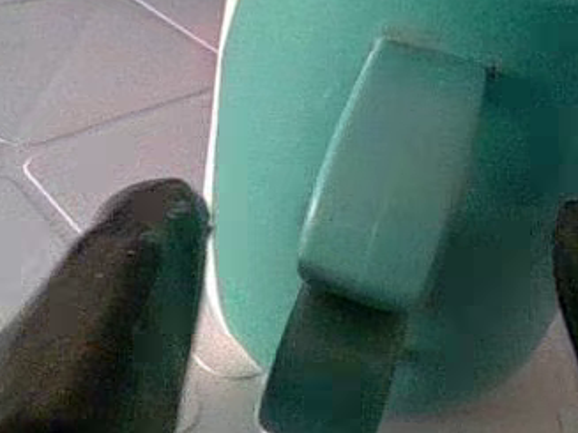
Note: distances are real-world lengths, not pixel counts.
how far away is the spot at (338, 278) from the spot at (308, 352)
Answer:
10 mm
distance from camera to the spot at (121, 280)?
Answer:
73 mm
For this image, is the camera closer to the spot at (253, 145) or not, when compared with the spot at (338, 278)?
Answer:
no
